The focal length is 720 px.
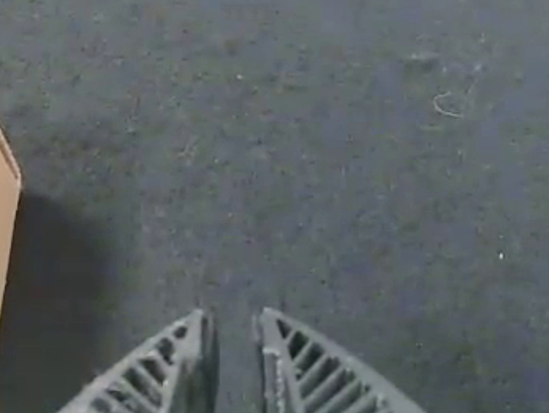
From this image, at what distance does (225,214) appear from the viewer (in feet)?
0.72

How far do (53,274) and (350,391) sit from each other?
12.7 centimetres

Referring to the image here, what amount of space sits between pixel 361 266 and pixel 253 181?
4.5cm

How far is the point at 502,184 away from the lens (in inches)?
8.85

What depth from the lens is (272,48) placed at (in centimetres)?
25.9

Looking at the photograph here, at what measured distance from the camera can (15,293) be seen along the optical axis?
20.6cm

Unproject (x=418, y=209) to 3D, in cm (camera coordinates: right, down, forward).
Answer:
(4.4, 0.1, 22.0)

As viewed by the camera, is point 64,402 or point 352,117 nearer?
point 64,402

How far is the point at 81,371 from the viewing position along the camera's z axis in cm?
19.3

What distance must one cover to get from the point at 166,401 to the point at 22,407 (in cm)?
9.8

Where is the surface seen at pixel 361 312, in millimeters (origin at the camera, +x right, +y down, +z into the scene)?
(25, 30, 201)

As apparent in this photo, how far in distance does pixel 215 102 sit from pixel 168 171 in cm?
3.2

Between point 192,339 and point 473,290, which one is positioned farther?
point 473,290

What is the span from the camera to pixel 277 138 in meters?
0.24

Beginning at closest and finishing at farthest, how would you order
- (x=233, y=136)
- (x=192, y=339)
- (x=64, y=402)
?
(x=192, y=339) < (x=64, y=402) < (x=233, y=136)

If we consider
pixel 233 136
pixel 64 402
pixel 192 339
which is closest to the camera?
pixel 192 339

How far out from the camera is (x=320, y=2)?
271mm

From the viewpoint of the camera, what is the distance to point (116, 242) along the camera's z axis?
215 mm

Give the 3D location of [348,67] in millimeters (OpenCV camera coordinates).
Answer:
(26, -49, 253)

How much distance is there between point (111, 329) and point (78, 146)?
0.07 m

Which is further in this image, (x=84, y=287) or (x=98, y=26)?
(x=98, y=26)

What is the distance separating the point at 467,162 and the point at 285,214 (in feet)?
0.20

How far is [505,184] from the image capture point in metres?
0.23
